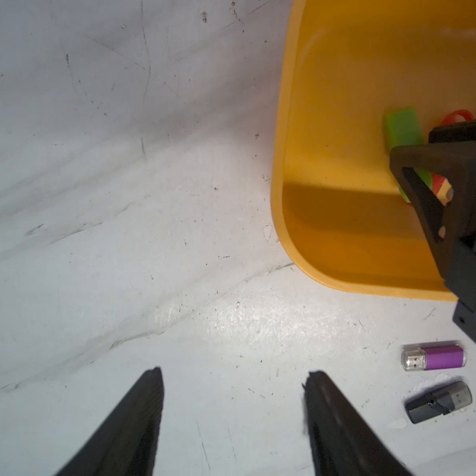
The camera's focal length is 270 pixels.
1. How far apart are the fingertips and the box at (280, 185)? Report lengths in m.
Approx. 0.086 m.
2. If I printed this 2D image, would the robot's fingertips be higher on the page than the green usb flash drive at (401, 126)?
No.
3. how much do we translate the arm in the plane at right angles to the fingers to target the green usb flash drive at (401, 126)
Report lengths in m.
0.108 m to the right, 0.068 m up.
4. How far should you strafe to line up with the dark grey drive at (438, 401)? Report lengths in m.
0.171 m to the right.
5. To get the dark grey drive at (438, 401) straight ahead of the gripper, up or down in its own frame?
Down.
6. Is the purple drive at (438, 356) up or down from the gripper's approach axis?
Down.
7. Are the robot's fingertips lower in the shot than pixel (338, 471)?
No.
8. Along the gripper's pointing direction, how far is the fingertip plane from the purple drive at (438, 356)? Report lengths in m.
Approx. 0.092 m.
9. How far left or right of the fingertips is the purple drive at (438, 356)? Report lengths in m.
0.165 m to the right.
